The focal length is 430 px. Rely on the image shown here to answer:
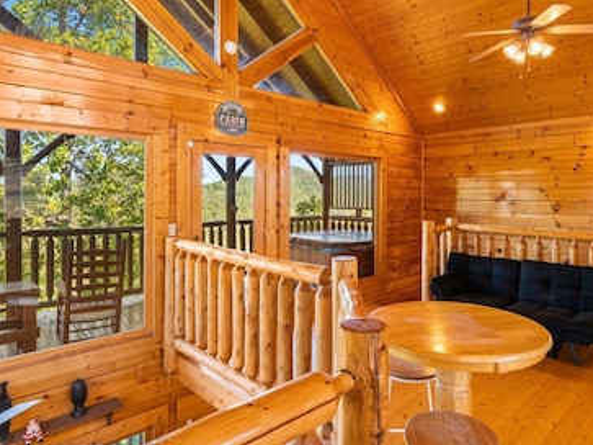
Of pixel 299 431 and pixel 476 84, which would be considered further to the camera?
pixel 476 84

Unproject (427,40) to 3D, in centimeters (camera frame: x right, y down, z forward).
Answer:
(160, -222, 499)

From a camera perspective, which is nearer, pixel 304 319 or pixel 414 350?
pixel 414 350

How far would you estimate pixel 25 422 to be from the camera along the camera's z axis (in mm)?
3290

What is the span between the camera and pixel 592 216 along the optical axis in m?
4.97

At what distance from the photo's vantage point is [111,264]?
390cm

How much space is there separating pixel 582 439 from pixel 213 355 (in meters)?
2.47

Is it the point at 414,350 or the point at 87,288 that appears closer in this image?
the point at 414,350

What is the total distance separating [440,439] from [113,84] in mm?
3389

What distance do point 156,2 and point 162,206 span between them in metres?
1.81

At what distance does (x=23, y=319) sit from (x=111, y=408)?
96cm

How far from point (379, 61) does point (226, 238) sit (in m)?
3.15

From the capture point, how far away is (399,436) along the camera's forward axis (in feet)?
9.20

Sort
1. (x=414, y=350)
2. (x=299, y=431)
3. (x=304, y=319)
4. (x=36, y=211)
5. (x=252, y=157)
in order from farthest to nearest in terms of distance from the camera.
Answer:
1. (x=252, y=157)
2. (x=36, y=211)
3. (x=304, y=319)
4. (x=414, y=350)
5. (x=299, y=431)

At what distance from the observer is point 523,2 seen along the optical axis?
412 centimetres

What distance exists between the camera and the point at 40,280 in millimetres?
3761

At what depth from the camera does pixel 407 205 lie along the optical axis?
6318 mm

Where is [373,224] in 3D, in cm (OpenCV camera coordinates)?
(109, 2, 596)

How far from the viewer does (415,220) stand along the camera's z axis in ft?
21.2

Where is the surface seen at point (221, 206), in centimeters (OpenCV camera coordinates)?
(-78, -18, 463)

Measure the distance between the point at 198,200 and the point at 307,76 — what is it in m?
2.07

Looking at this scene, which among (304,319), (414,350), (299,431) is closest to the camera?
(299,431)

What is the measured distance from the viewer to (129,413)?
370 cm
